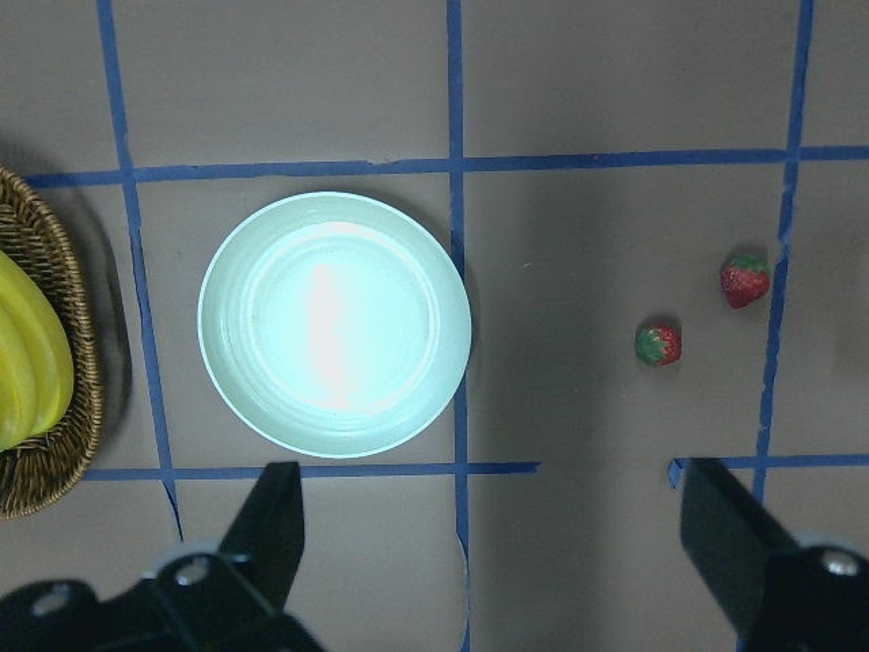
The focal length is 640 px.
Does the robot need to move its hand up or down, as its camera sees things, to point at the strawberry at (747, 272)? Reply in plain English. From the wrist cam's viewpoint, getting the tool on the strawberry at (747, 272) means going up.
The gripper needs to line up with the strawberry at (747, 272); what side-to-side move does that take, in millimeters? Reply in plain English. Measured left/right from the fingertips, the strawberry at (747, 272) sits 191 mm to the right.
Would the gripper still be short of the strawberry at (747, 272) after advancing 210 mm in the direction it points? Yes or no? yes
